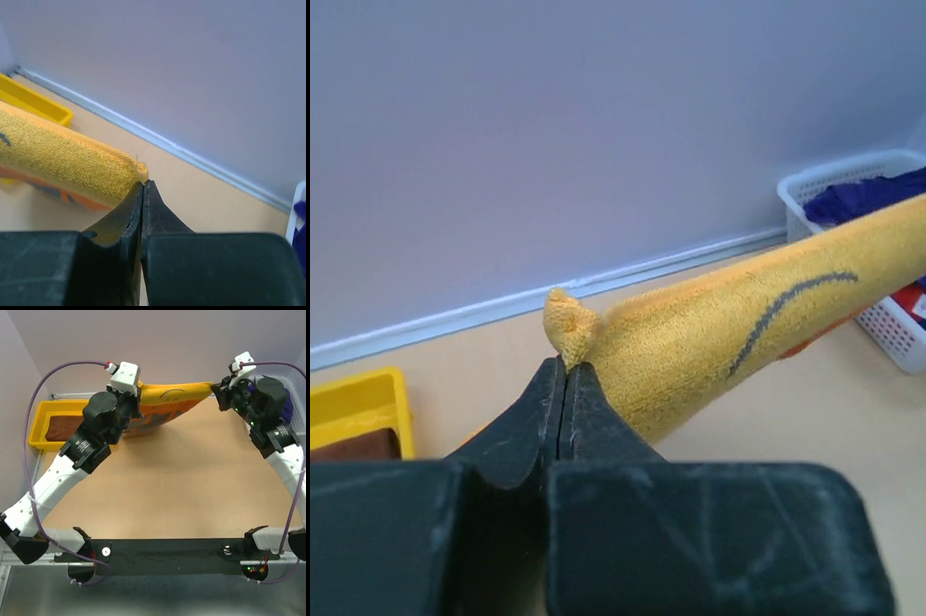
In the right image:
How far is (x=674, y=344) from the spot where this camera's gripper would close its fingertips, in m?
0.034

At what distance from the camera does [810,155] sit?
77.0cm

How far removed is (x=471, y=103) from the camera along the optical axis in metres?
0.518

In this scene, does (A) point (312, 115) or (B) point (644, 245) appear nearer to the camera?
(A) point (312, 115)

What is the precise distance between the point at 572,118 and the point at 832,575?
0.598 metres

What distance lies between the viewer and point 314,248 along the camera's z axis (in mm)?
570

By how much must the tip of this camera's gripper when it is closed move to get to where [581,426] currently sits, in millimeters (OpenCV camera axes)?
(8, 3, -57)

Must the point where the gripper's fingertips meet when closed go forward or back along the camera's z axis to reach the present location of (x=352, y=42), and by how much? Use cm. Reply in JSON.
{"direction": "forward", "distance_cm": 28.6}

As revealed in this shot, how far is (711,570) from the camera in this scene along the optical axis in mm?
29

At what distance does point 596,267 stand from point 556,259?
7.2 centimetres

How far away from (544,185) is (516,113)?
10.5 centimetres

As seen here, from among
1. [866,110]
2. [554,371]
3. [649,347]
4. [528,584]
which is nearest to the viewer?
[528,584]

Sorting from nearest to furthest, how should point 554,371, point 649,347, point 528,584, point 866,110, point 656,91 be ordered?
point 528,584
point 554,371
point 649,347
point 656,91
point 866,110

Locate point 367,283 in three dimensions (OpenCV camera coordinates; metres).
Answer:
(-0.328, -0.033, 0.637)

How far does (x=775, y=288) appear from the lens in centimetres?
18.8

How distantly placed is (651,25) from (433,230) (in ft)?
1.123

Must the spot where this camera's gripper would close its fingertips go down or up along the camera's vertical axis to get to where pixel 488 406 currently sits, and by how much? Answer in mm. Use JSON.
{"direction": "down", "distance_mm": 106}

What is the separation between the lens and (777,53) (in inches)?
24.26

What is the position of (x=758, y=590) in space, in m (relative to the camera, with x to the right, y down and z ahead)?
(0.008, 0.016, 0.029)

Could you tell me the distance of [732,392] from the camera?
64.5 centimetres

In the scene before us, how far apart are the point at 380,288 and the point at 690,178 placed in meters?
0.451

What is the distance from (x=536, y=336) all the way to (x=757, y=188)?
0.404m

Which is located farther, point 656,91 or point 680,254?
point 680,254

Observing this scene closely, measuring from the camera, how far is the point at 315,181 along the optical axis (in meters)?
0.514

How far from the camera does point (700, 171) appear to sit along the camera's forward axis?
28.04 inches

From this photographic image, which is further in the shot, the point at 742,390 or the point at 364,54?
the point at 742,390

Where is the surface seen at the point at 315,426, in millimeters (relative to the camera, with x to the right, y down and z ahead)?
(-375, 147, 595)
